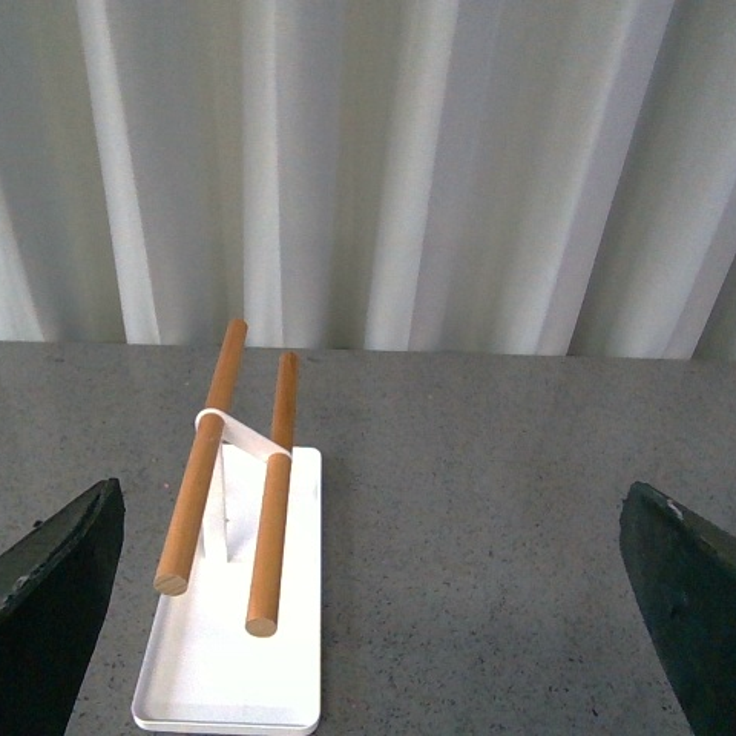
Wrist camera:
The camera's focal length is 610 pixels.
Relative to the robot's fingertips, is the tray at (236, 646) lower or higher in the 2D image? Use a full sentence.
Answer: The tray at (236, 646) is lower in the 2D image.
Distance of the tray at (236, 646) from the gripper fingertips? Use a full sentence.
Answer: The gap between the jaw tips and the tray at (236, 646) is about 31.7 centimeters.
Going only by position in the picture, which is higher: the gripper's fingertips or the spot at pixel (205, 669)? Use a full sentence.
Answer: In the picture, the gripper's fingertips appear higher than the spot at pixel (205, 669).
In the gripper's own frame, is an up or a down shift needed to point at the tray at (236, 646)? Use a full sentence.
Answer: To aim directly at the tray at (236, 646), the end effector must shift, in its own frame, down.
